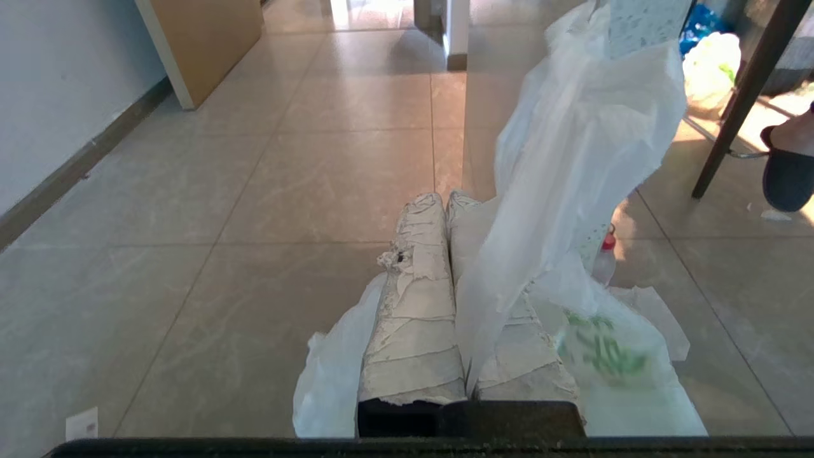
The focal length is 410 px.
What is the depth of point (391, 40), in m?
2.322
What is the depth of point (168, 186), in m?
1.339
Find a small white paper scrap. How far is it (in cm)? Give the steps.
Position in the image: (81, 422)
Endpoints: (65, 426), (98, 422)
Size in the image = √((98 − 65)² + (426 − 422)²) = 33 px
Actual size ≈ 6.0 cm
Depth = focal length × actual size ÷ size in the image = 410 × 6.0 ÷ 33 = 74.5 cm
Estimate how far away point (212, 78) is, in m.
1.882
